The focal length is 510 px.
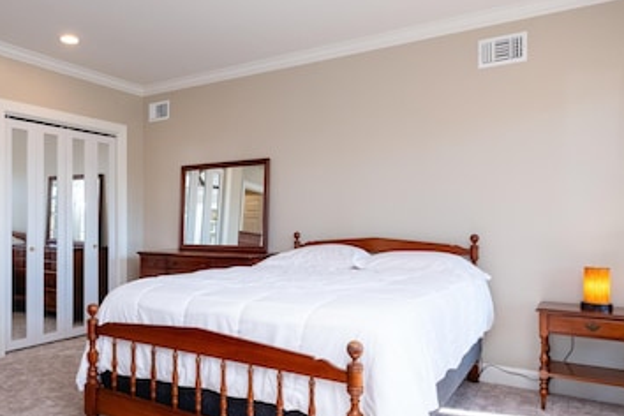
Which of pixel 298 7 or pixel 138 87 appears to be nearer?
pixel 298 7

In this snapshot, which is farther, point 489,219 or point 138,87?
point 138,87

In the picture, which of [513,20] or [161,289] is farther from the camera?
[513,20]

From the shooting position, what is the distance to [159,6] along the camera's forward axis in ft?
11.3

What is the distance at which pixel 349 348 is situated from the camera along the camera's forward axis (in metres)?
1.78

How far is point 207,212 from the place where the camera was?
16.4 ft

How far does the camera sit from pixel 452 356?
259 centimetres

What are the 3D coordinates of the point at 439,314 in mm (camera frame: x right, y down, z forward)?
(573, 497, 2489)

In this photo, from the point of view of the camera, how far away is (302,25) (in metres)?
3.93

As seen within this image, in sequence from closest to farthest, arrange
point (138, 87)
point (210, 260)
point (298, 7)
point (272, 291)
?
point (272, 291)
point (298, 7)
point (210, 260)
point (138, 87)

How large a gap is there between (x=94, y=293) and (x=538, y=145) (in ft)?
13.4

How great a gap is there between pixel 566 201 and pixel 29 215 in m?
4.21

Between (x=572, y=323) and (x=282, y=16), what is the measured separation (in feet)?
8.96

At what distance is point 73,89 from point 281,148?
2096 millimetres

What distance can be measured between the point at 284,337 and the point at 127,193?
377 centimetres

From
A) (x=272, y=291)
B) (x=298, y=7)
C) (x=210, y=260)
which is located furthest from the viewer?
(x=210, y=260)

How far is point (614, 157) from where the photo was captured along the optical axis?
3512 mm

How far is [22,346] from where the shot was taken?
420cm

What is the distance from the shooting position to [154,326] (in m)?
2.30

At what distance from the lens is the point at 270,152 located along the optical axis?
4.73 metres

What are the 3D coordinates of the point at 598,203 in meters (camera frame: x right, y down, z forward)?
(1.77, -0.03, 3.55)

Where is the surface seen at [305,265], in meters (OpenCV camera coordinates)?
(-0.07, 0.42, 3.78)

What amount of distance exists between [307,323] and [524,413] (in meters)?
1.90
